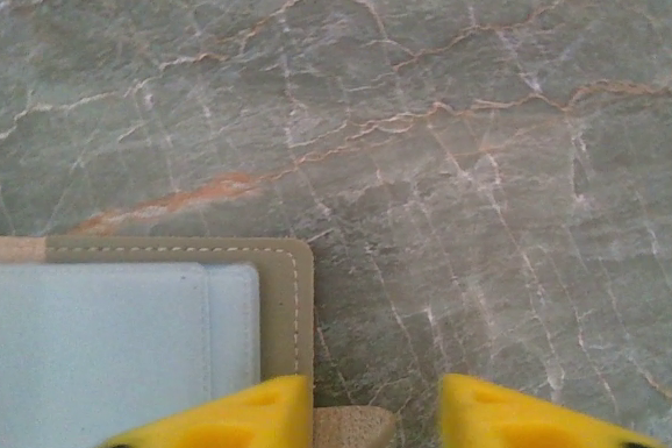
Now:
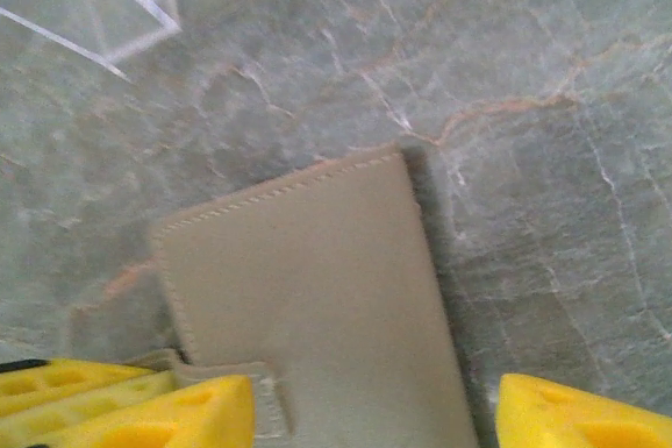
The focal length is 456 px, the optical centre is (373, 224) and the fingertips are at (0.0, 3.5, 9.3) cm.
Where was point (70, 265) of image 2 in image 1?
out of view
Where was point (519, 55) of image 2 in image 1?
[637, 49]
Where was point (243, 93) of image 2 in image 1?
[352, 19]
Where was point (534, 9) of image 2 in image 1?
[650, 17]
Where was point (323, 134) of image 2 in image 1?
[448, 81]
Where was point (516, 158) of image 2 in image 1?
[630, 134]
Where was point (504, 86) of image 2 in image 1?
[624, 71]
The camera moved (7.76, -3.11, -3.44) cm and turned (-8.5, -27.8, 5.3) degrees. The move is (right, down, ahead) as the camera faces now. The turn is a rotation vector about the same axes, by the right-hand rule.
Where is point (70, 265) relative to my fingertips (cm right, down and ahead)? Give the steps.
Match in image 1: out of view, so can't triangulate
Estimated depth ≈ 16.9 cm
Right of the camera ≈ -11.4 cm
Down from the camera ≈ 1.6 cm
Offset = (right, down, depth) - fingertips = (-11.4, 1.6, 16.9) - (0.0, 3.5, 9.3) = (-11.4, -1.9, 7.6) cm
Between the fingers? no
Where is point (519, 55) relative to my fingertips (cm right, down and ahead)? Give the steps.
Match in image 1: (637, 49)
Lens distortion: small
Corrected for the turn = (637, 49) rotated by (8.5, 27.8, -5.3) degrees = (1128, -246)
Shift in x = 1128 - 519 = 609 px
Pixels from centre = 1128 - 373 = 755 px
Depth = (focal length × move right - pixels from centre × move ahead) / shift = (456 × 7.76 - 755 × (-3.44)) / 609 = (3538.56 - (-2597.2)) / 609 = 6135.76 / 609 = 10.1 cm
Right of the camera = (x - centre x) × depth / focal length = (519 - 373) × 10.1 / 456 = 3.2 cm
Down from the camera = (y - centre y) × depth / focal length = (55 - 224) × 10.1 / 456 = -3.7 cm
Offset = (right, down, depth) - fingertips = (3.2, -3.7, 10.1) - (0.0, 3.5, 9.3) = (3.2, -7.2, 0.8) cm
Between the fingers? no
